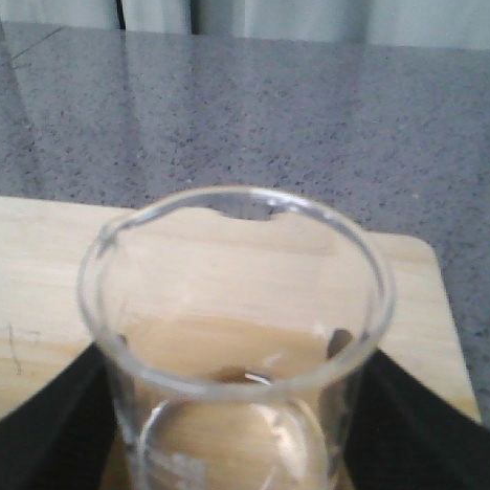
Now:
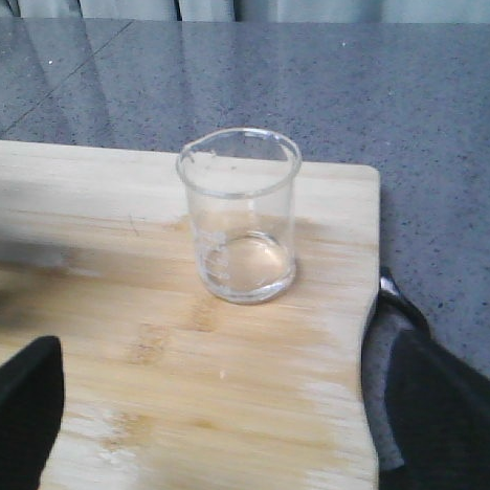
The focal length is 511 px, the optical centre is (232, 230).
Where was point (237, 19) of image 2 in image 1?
[194, 31]
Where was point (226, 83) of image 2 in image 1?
[183, 105]
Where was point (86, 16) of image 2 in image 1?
[3, 18]
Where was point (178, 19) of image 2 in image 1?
[121, 27]
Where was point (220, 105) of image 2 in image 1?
[175, 134]
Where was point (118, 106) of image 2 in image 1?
[29, 130]
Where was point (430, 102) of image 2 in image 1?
[456, 140]
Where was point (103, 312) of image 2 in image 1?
out of view
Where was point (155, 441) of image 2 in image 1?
out of view
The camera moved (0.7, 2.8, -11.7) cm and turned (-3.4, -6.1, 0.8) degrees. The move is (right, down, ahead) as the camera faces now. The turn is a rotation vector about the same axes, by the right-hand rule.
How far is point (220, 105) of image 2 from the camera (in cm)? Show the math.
Match in image 1: (175, 134)
Lens distortion: small
With the camera's turn undone = (175, 134) rotated by (3.4, 6.1, -0.8) degrees = (228, 103)
Disparity in x = 228 - 220 = 8 px, too small to triangulate
Estimated depth ≈ 41.7 cm
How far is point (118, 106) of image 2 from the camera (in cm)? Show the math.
Match in image 1: (29, 130)
Lens distortion: small
With the camera's turn undone = (29, 130) rotated by (3.4, 6.1, -0.8) degrees = (86, 105)
Disparity in x = 86 - 118 = -32 px
Pixels from centre = 86 - 232 = -146 px
Depth = (focal length · move right - pixels from centre · move ahead) / disparity = (511 · 0.7 - (-146) · (-11.7)) / (-32) = (357.7 - 1708.2) / (-32) = -1350.5 / (-32) = 42.2 cm
